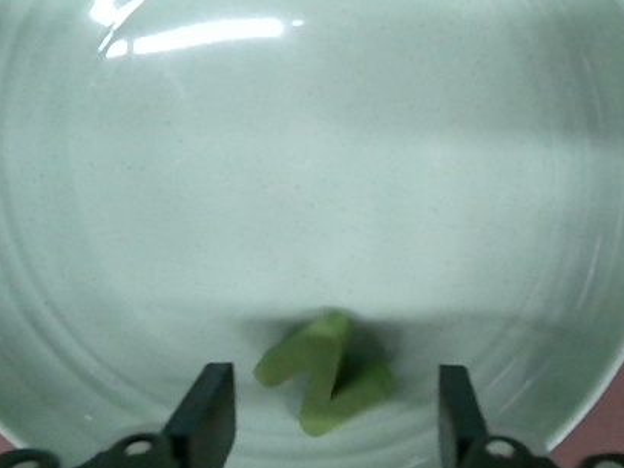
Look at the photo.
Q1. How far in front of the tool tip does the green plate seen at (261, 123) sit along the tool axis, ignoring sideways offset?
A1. 0.5 cm

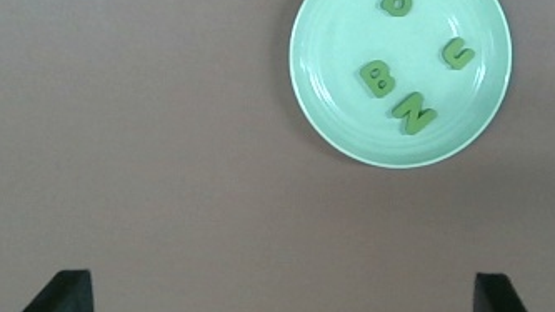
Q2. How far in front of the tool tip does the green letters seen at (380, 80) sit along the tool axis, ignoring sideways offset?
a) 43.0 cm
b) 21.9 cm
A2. a) 43.0 cm

